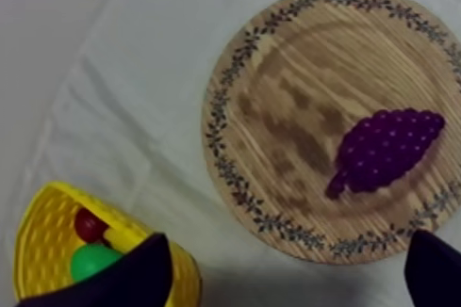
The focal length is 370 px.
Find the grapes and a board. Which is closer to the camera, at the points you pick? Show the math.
Grapes: pixel (386, 148), depth ≈ 35.3 cm
Board: pixel (276, 81), depth ≈ 42.8 cm
Comparison: 35.3 < 42.8
Answer: grapes
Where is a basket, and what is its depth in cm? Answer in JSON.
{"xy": [44, 225], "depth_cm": 39.2}
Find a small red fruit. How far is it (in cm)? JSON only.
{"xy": [90, 225], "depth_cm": 42.2}
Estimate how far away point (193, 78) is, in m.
0.463
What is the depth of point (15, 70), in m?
0.423
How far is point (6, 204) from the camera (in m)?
0.497
